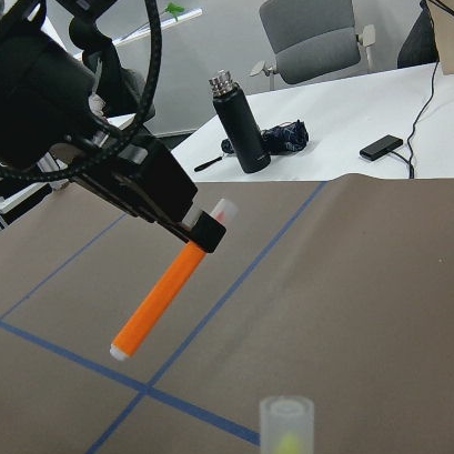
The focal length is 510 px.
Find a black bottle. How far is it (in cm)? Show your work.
Pixel: (232, 107)
Edges: (217, 74), (260, 169)
Apparent span = √((260 - 217)² + (169 - 74)²) = 104 px
True span ≈ 22.7 cm
Distance = focal length × true span / apparent span = 510 × 22.7 / 104 = 111.3 cm
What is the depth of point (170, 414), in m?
0.503
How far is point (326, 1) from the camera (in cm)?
243.2
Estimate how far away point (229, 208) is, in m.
0.368
